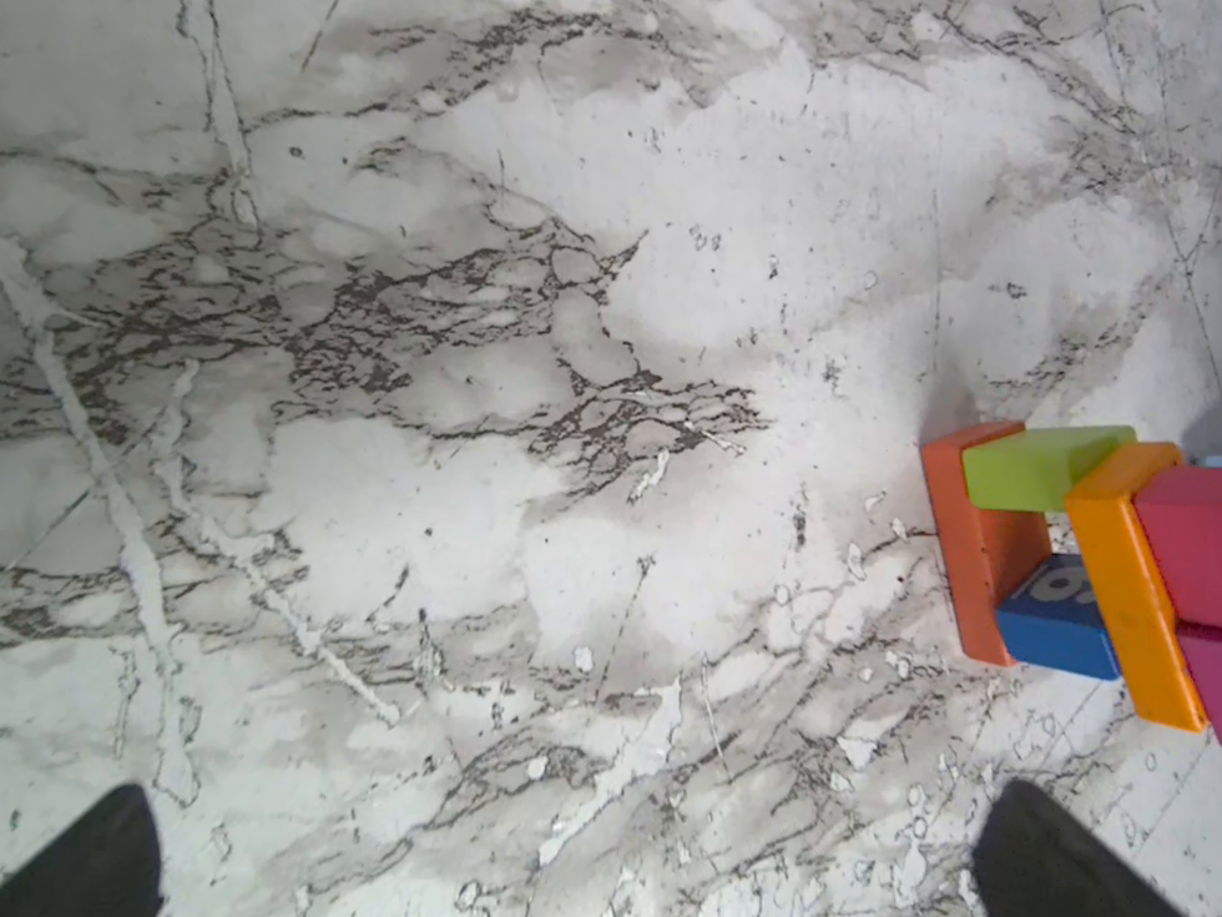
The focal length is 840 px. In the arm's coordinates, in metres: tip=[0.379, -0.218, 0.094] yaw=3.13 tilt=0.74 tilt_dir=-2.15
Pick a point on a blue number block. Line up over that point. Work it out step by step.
Blue number block: at (1048, 615)
Spot straight below the gripper: (363, 681)
Offset right in the image: about 0.171 m
Offset up in the image: about 0.006 m
Image right, in the arm's axes = (cos(yaw), sin(yaw)) = (cos(3.13), sin(3.13)) = (-1.000, 0.012)
Image up, in the arm's axes = (-sin(yaw), cos(yaw)) = (-0.012, -1.000)
Move = offset right * image right + offset up * image up = 0.171 * (-1.000, 0.012) + 0.006 * (-0.012, -1.000) = (-0.171, -0.004) m
Target = tip + move = (0.379, -0.218) + (-0.171, -0.004) = (0.208, -0.222) m
Distance to move = sqrt((-0.171)^2 + (-0.004)^2) = 0.171 m
Lined up before the move (within 0.02 m)? 0.171 >= 0.02, so no
